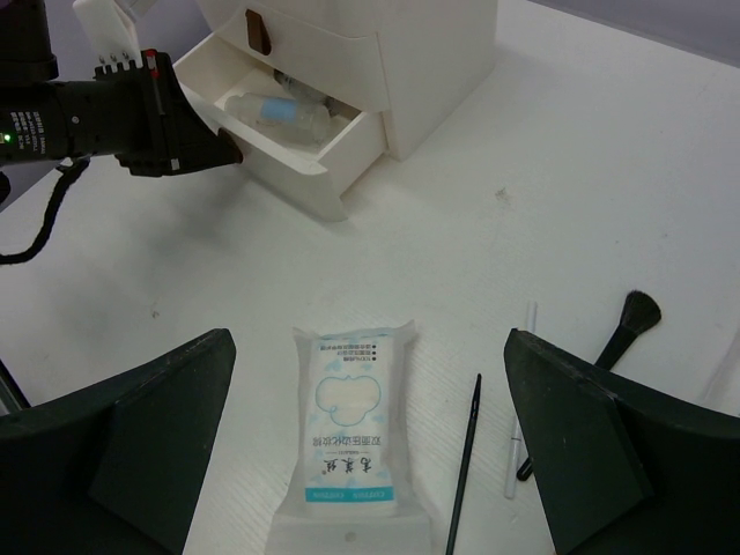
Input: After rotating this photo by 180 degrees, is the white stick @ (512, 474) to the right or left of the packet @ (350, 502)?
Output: left
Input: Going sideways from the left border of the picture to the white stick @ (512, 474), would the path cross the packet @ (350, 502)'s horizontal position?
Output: yes
